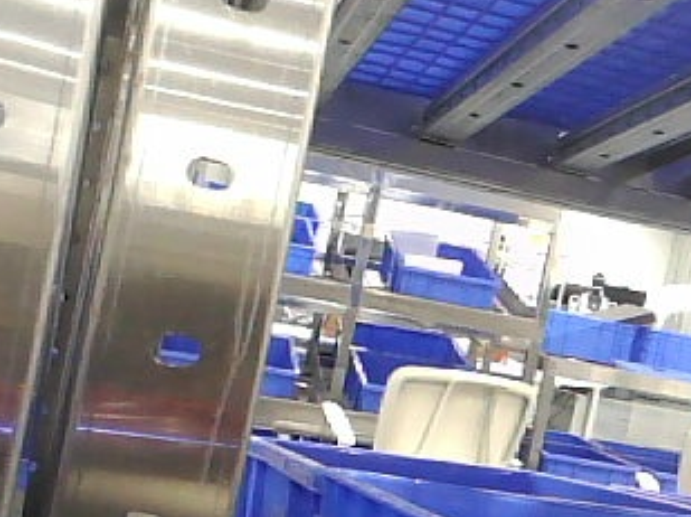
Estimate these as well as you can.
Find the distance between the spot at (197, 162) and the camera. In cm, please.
From the lens, the spot at (197, 162) is about 29.6 centimetres away.

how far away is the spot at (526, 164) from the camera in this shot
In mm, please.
From where the picture was taken, the spot at (526, 164) is about 1079 millimetres away.

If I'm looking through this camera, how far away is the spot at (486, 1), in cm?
Measured from the camera, the spot at (486, 1) is 79.2 centimetres away.

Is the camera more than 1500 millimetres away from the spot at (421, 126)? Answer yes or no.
No

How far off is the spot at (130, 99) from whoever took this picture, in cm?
The camera sees the spot at (130, 99) at a depth of 29.2 centimetres.

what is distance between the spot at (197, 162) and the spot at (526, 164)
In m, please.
The spot at (197, 162) and the spot at (526, 164) are 0.814 metres apart.

